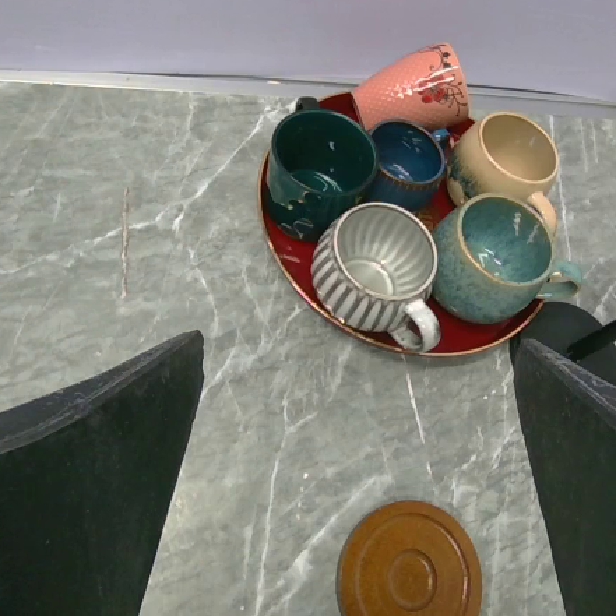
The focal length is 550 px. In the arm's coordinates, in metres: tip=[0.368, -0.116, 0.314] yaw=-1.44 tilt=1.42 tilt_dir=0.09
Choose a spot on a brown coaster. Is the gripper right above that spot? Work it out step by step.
Brown coaster: at (407, 560)
Where the gripper would land: (249, 507)
Gap right in the picture ~ 0.118 m
Gap up in the picture ~ -0.031 m
Picture right, in the arm's axes = (cos(yaw), sin(yaw)) = (cos(-1.44), sin(-1.44)) = (0.130, -0.991)
Picture up, in the arm's axes = (-sin(yaw), cos(yaw)) = (0.991, 0.130)
Move = gap right * picture right + gap up * picture up = 0.118 * (0.130, -0.991) + (-0.031) * (0.991, 0.130) = (-0.015, -0.121) m
Target = tip + move = (0.368, -0.116) + (-0.015, -0.121) = (0.353, -0.237) m
Distance to move = sqrt((-0.015)**2 + (-0.121)**2) = 0.122 m
Lined up (within 0.02 m)? 0.122 >= 0.02, so no
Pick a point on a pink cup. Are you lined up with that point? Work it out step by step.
Pink cup: at (423, 91)
Where the gripper would land: (249, 507)
Gap right in the picture ~ 0.104 m
Gap up in the picture ~ 0.363 m
Picture right, in the arm's axes = (cos(yaw), sin(yaw)) = (cos(-1.44), sin(-1.44)) = (0.130, -0.991)
Picture up, in the arm's axes = (-sin(yaw), cos(yaw)) = (0.991, 0.130)
Move = gap right * picture right + gap up * picture up = 0.104 * (0.130, -0.991) + 0.363 * (0.991, 0.130) = (0.373, -0.056) m
Target = tip + move = (0.368, -0.116) + (0.373, -0.056) = (0.741, -0.172) m
Distance to move = sqrt(0.373**2 + (-0.056)**2) = 0.377 m
Lined up (within 0.02 m)? 0.377 >= 0.02, so no
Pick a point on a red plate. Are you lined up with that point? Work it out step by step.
Red plate: at (463, 337)
Where the gripper would land: (249, 507)
Gap right in the picture ~ 0.167 m
Gap up in the picture ~ 0.151 m
Picture right, in the arm's axes = (cos(yaw), sin(yaw)) = (cos(-1.44), sin(-1.44)) = (0.130, -0.991)
Picture up, in the arm's axes = (-sin(yaw), cos(yaw)) = (0.991, 0.130)
Move = gap right * picture right + gap up * picture up = 0.167 * (0.130, -0.991) + 0.151 * (0.991, 0.130) = (0.171, -0.146) m
Target = tip + move = (0.368, -0.116) + (0.171, -0.146) = (0.539, -0.262) m
Distance to move = sqrt(0.171**2 + (-0.146)**2) = 0.225 m
Lined up (within 0.02 m)? 0.225 >= 0.02, so no
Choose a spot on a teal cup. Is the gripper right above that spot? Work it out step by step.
Teal cup: at (503, 238)
Where the gripper would land: (249, 507)
Gap right in the picture ~ 0.193 m
Gap up in the picture ~ 0.236 m
Picture right, in the arm's axes = (cos(yaw), sin(yaw)) = (cos(-1.44), sin(-1.44)) = (0.130, -0.991)
Picture up, in the arm's axes = (-sin(yaw), cos(yaw)) = (0.991, 0.130)
Move = gap right * picture right + gap up * picture up = 0.193 * (0.130, -0.991) + 0.236 * (0.991, 0.130) = (0.259, -0.161) m
Target = tip + move = (0.368, -0.116) + (0.259, -0.161) = (0.627, -0.277) m
Distance to move = sqrt(0.259**2 + (-0.161)**2) = 0.305 m
Lined up (within 0.02 m)? 0.305 >= 0.02, so no
